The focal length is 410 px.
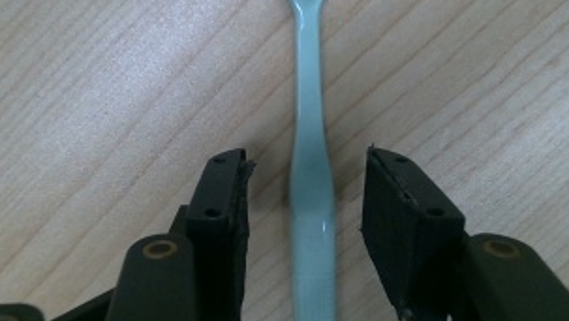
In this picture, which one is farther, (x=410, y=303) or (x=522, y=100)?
(x=522, y=100)

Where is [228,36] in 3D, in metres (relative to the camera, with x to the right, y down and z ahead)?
(-0.015, -0.032, 0.105)

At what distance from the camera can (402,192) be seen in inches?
3.07

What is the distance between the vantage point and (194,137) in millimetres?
112

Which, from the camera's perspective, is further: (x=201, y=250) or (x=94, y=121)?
(x=94, y=121)

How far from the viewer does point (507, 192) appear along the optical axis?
0.391 ft

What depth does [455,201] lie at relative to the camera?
0.12 m

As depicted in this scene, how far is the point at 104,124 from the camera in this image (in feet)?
0.36

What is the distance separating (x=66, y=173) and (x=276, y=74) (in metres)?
0.07

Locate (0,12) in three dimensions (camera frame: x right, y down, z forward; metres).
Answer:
(-0.074, -0.039, 0.102)

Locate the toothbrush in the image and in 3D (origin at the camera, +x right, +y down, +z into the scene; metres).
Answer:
(312,196), at (0.008, 0.010, 0.113)

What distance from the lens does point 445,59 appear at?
0.11 metres

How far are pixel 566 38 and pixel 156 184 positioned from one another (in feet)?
0.38

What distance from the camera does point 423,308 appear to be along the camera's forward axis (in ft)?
0.25

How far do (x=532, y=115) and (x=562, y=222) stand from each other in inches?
1.36

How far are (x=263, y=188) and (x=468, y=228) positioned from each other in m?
0.06

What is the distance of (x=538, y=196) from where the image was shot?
0.12 meters

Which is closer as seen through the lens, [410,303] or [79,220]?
[410,303]
